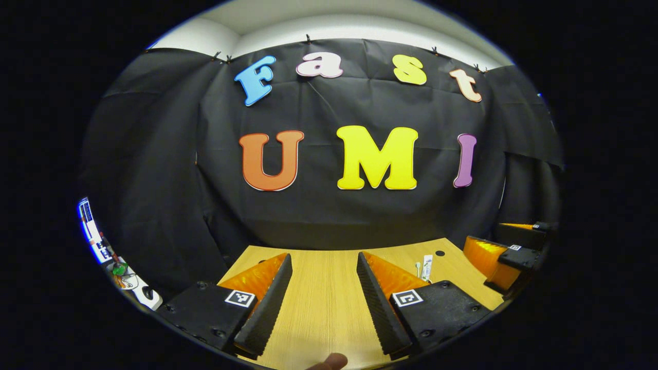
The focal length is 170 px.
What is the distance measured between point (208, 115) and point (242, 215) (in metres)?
0.330

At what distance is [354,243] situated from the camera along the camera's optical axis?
1.310ft

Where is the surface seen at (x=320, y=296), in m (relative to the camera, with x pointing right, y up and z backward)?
(-0.013, -0.218, -0.233)

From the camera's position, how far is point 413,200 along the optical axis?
0.362 m

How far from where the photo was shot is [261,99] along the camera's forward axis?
324 millimetres

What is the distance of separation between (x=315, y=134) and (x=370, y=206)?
225 mm

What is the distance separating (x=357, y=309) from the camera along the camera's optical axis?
197 mm

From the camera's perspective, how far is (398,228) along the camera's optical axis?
0.383 metres

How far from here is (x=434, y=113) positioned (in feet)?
0.978

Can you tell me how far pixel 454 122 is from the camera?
292mm

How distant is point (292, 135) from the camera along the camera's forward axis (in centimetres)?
34.5

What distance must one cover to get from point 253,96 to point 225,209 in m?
0.347

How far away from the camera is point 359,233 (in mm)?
392

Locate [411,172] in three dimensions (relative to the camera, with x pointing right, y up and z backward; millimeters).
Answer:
(197, 42, -349)

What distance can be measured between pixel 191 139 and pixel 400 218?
1.988ft

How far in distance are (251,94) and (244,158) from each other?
18.6cm

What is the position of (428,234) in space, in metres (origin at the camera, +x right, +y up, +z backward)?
(0.287, -0.150, -0.388)

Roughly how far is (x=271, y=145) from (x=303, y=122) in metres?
0.094
